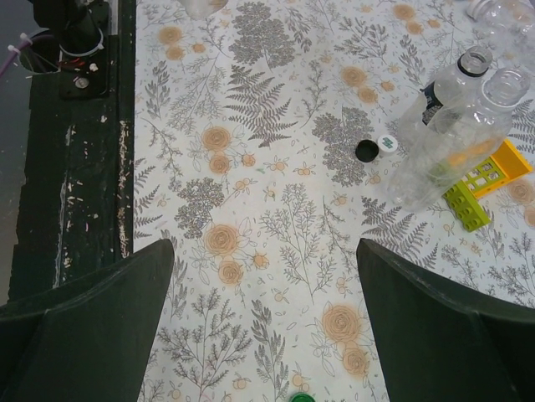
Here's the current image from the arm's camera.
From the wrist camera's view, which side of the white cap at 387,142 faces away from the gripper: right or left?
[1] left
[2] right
2
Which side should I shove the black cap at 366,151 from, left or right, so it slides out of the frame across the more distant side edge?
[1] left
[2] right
2
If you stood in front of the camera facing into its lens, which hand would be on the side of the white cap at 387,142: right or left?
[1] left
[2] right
1
